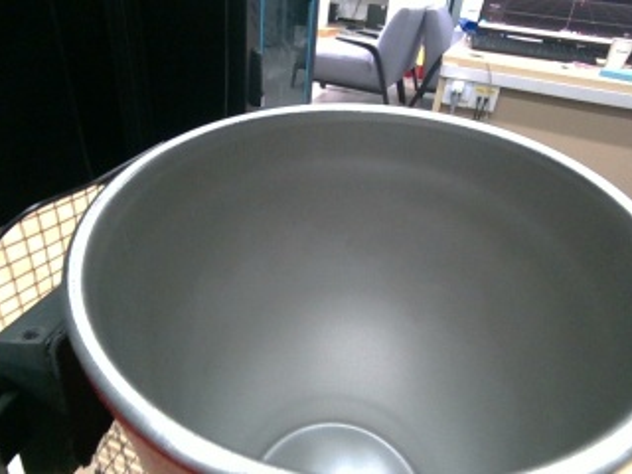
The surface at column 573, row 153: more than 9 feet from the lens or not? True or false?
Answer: false
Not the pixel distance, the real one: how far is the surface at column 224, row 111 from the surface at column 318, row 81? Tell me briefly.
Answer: Estimated: 7.3 feet.
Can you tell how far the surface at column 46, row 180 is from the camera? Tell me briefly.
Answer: Depth: 4.3 feet.
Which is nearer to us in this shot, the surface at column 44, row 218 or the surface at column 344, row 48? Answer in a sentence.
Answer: The closer one is the surface at column 44, row 218.
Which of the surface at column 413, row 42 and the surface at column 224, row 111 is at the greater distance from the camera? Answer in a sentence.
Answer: It's the surface at column 413, row 42.
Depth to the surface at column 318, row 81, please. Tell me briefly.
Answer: 11.2 feet.
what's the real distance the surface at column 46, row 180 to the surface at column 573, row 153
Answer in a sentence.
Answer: They're about 5.5 feet apart.
